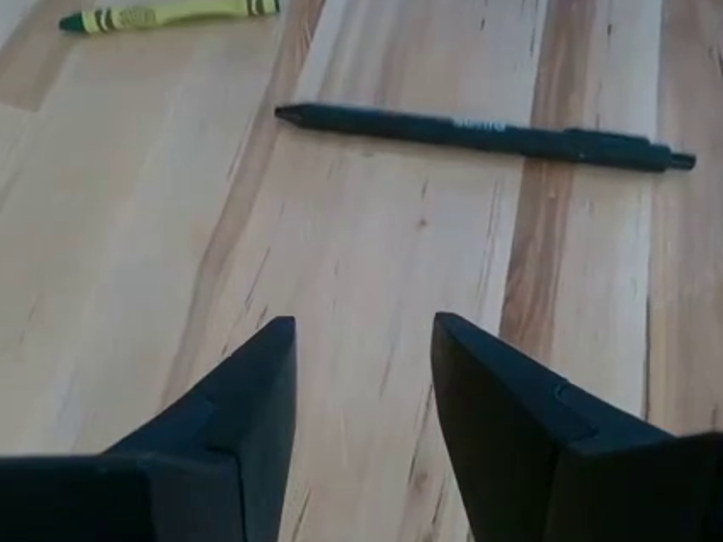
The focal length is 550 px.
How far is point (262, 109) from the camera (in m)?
0.208
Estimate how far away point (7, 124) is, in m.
0.210
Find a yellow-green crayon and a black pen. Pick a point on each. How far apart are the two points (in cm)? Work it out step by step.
Yellow-green crayon: pixel (172, 12), depth ≈ 22.0 cm
Black pen: pixel (487, 133), depth ≈ 19.2 cm
Offset across the image ≈ 12.9 cm
Depth offset = 22.0 - 19.2 = 2.8 cm
Straight-line distance = sqrt(offset across the image^2 + depth offset^2) = sqrt(12.9^2 + 2.8^2) = 13.2 cm
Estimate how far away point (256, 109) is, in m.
0.208
